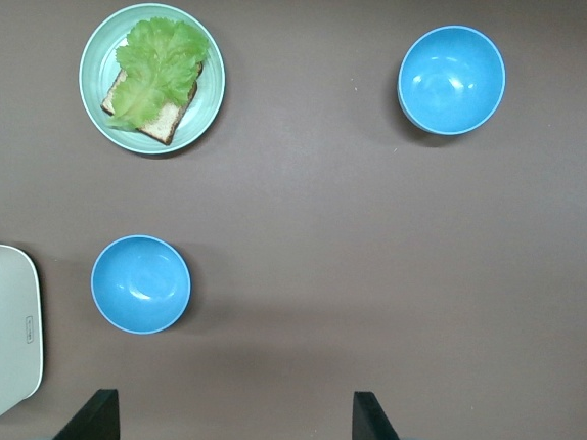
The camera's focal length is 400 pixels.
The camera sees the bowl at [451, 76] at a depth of 21 inches.
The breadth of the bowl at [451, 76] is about 5 inches.
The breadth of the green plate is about 8 inches.
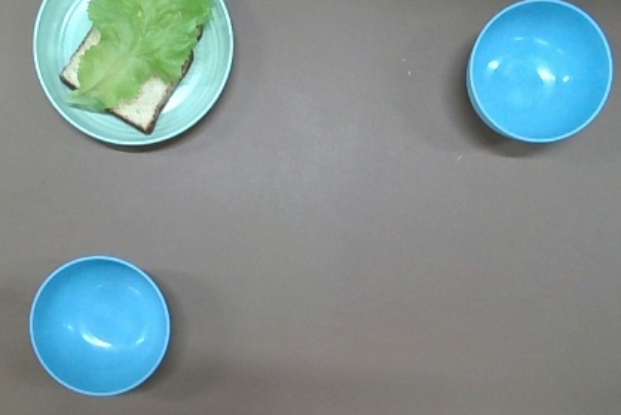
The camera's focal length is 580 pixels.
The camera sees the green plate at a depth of 23 inches.
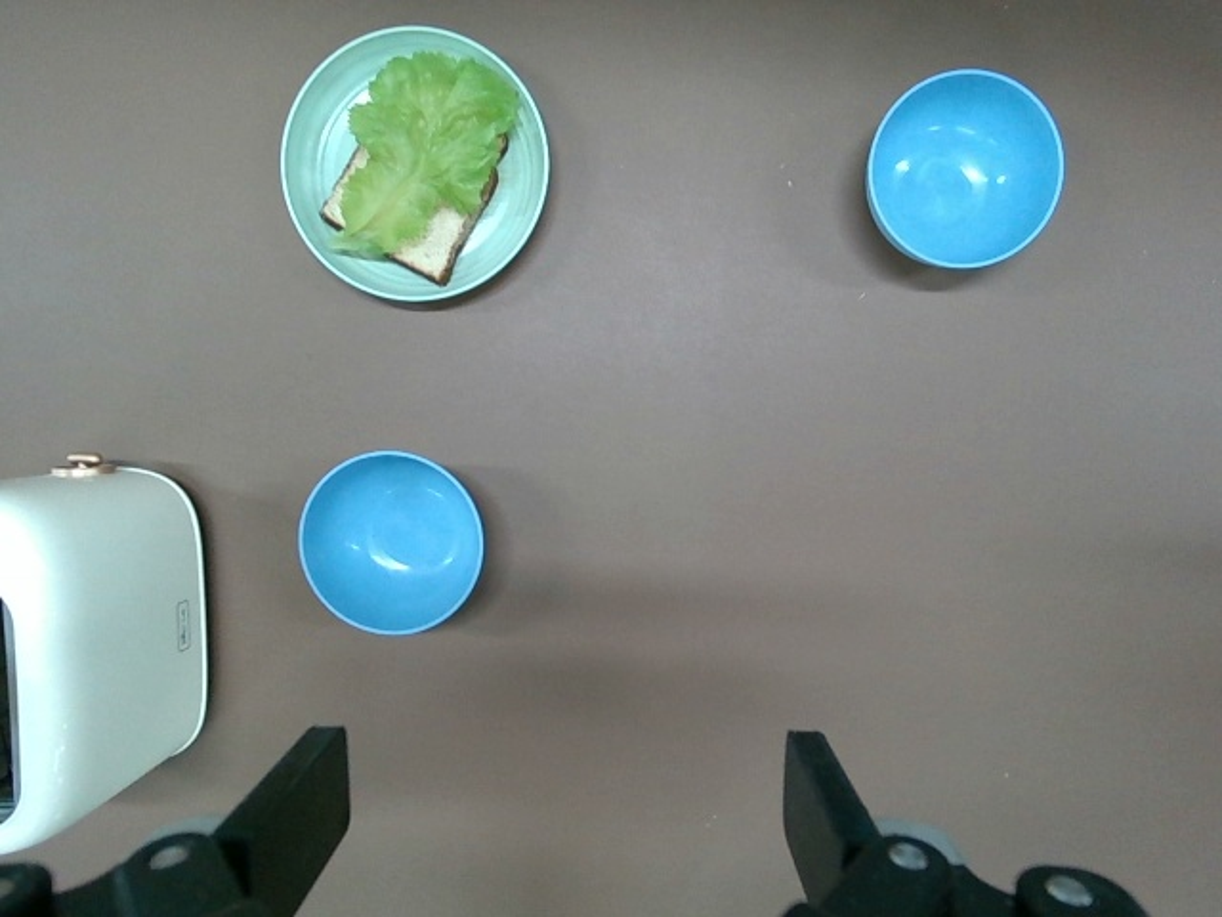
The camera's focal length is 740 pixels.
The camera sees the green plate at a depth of 22 inches.
